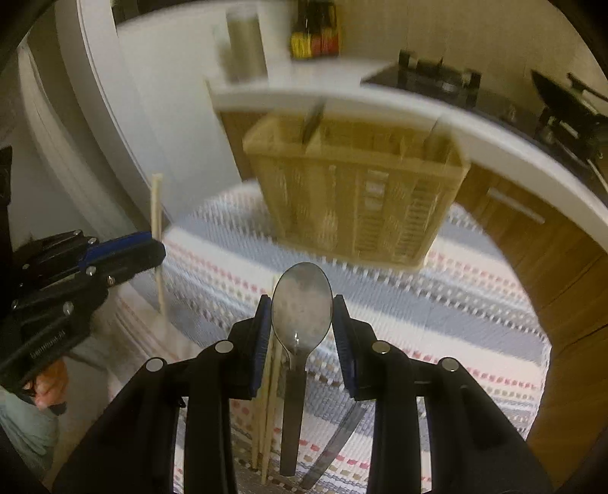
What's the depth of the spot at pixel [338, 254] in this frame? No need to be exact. 25 cm.
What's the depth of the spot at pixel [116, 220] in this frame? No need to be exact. 60 cm.
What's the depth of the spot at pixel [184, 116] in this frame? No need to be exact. 42 cm.
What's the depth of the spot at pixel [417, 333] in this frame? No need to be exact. 20 cm.
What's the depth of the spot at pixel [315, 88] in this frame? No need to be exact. 34 cm.
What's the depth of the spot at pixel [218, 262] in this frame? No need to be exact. 29 cm.
